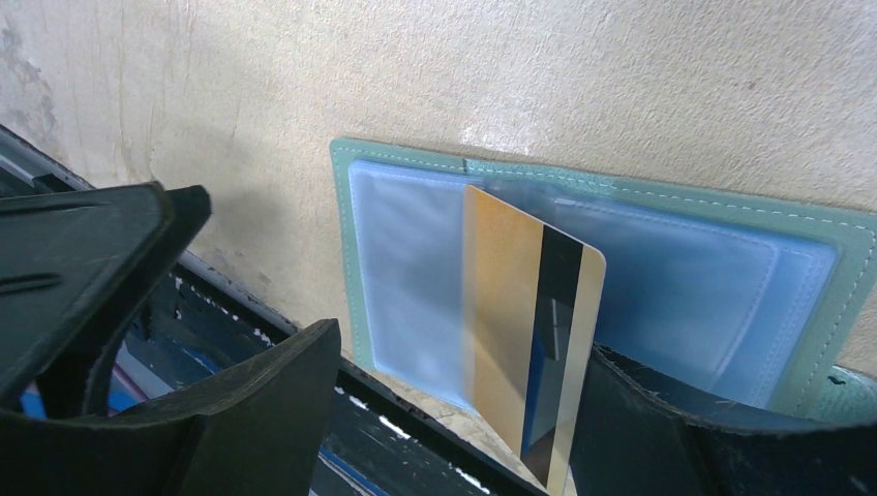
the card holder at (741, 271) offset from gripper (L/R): Right: 77 millimeters.
